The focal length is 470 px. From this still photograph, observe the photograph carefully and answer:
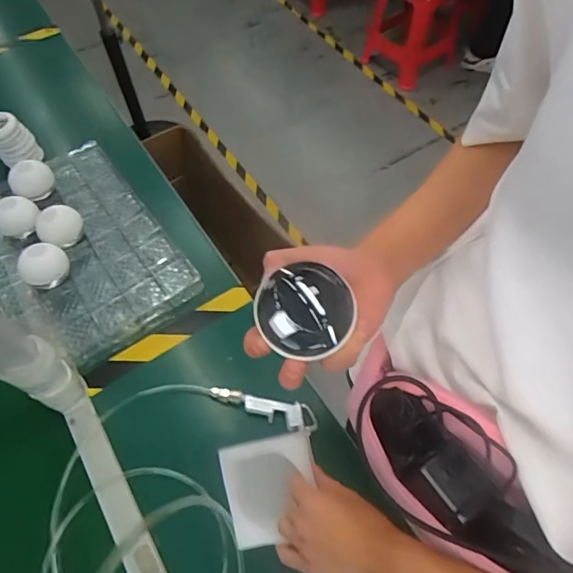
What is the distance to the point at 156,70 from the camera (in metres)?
2.469

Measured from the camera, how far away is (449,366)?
447 mm

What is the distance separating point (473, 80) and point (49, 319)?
92.65 inches

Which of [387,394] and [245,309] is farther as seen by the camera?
[245,309]

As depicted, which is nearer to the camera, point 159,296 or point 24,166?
point 159,296

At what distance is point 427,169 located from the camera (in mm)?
2050

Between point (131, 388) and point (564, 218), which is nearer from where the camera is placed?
point (564, 218)

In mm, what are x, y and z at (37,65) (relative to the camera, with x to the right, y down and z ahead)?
(-681, -605, 1241)

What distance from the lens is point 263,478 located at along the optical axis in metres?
0.560

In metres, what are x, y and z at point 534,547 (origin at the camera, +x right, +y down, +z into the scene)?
(0.187, 0.196, 0.368)

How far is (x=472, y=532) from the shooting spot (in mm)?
391

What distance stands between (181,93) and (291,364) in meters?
2.414

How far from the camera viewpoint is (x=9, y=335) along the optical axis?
552mm

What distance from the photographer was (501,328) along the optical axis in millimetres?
377

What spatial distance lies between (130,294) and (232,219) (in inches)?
36.60

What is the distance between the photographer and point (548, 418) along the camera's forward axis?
34.4cm

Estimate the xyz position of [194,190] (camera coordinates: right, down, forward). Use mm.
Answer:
(-315, -330, 1578)

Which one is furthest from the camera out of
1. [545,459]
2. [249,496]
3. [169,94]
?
[169,94]

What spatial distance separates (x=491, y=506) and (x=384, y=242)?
0.233m

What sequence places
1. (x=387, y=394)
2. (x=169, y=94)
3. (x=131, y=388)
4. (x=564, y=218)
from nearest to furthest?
(x=564, y=218)
(x=387, y=394)
(x=131, y=388)
(x=169, y=94)

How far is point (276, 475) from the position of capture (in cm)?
56.3

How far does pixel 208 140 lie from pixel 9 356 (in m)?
1.781

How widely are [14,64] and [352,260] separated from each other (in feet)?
4.103
